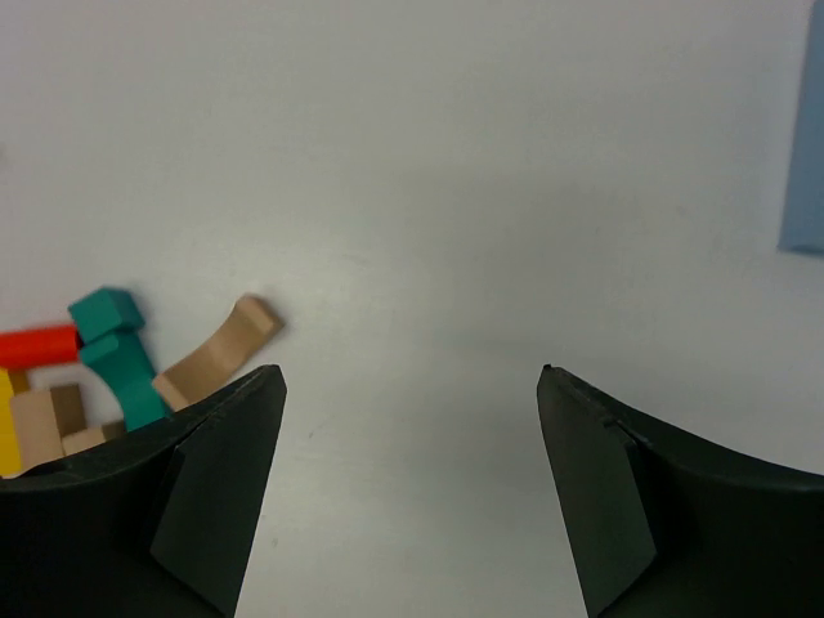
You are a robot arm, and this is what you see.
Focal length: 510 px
Operator: Determine the left-right offset of the light-blue bin at (805, 142) from the fingertips. (in cm)
Robot: right 23.7
Operator: How far back from the lens is the light-blue bin at (805, 142)? (in cm) Just the number.
Robot: 30.1
Operator: How deep is the teal block at (116, 348) relative to the fingertips, in the gripper's pointing direction? (in cm) Just the number.
Robot: 8.6
Operator: Left or right of the gripper: the teal block at (116, 348)?
Robot: left
